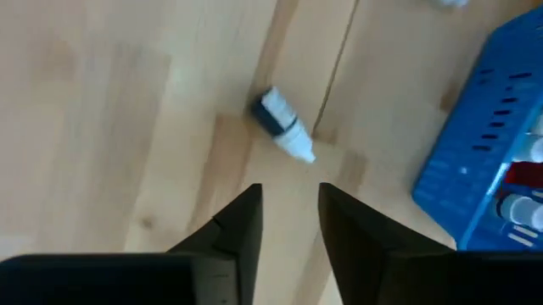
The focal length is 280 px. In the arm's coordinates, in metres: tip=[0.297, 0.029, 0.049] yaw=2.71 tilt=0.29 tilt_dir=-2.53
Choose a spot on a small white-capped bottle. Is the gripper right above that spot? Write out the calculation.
Small white-capped bottle: pixel (272, 111)
Going straight down, the gripper lands at: (273, 172)
Gap right in the image: about -0.003 m
Gap up in the image: about 0.036 m
Image right, in the arm's axes = (cos(yaw), sin(yaw)) = (cos(2.71), sin(2.71)) = (-0.908, 0.418)
Image up, in the arm's axes = (-sin(yaw), cos(yaw)) = (-0.418, -0.908)
Move = gap right * image right + gap up * image up = -0.003 * (-0.908, 0.418) + 0.036 * (-0.418, -0.908) = (-0.012, -0.034) m
Goal = tip + move = (0.297, 0.029) + (-0.012, -0.034) = (0.285, -0.005) m
Length of the move = sqrt((-0.012)^2 + (-0.034)^2) = 0.036 m
Lined up (within 0.02 m)? 0.036 >= 0.02, so no
